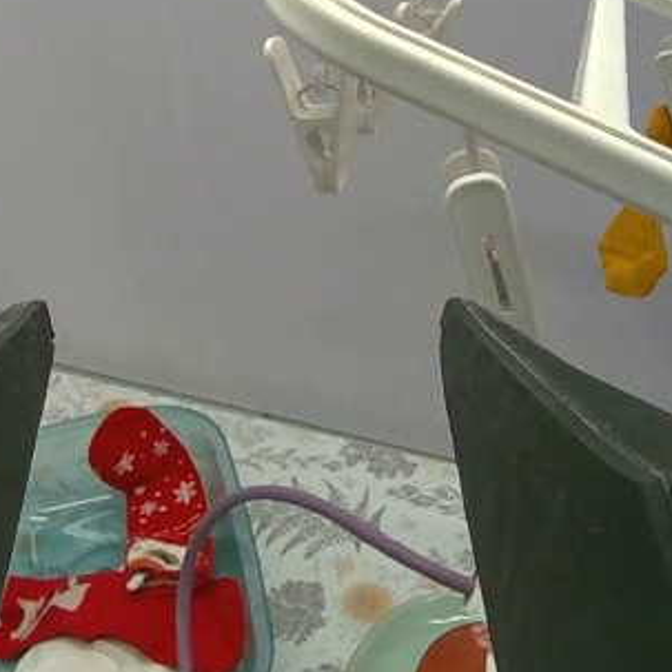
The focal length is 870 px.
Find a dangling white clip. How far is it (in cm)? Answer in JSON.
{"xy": [322, 125], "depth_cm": 27.8}
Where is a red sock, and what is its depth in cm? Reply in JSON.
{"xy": [96, 606], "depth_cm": 68.1}
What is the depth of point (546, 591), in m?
0.10
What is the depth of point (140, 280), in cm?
98.6
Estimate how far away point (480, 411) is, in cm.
12.2
